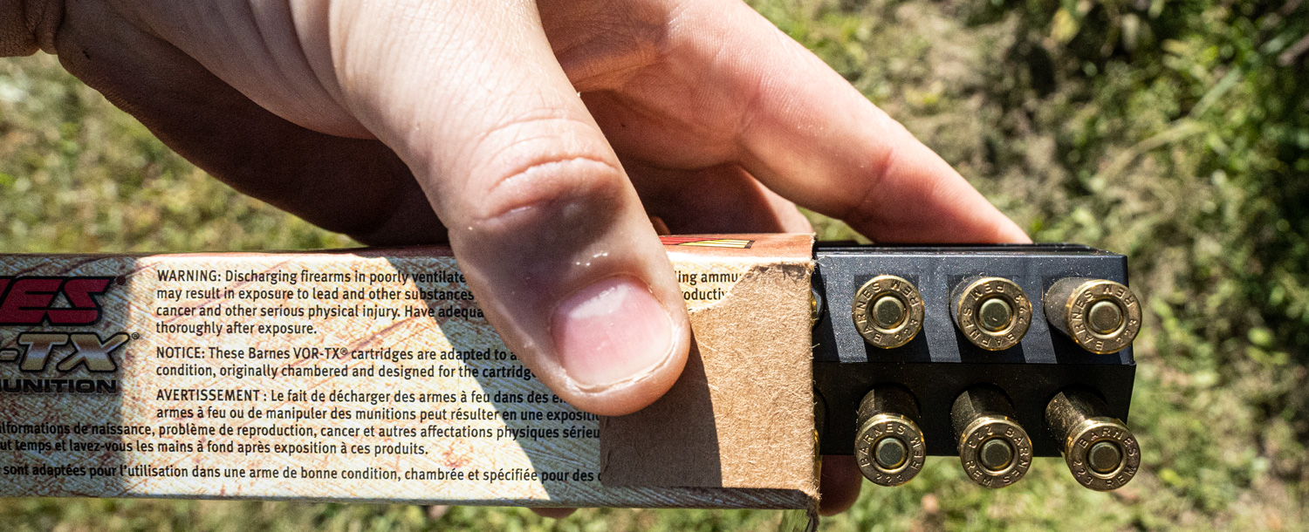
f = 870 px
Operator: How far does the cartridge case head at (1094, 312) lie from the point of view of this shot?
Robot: About 138 mm.
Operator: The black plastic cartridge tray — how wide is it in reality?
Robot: About 35 mm.
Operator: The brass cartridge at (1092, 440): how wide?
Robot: Somewhere near 11 mm.
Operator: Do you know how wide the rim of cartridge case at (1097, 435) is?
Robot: It measures about 12 mm.
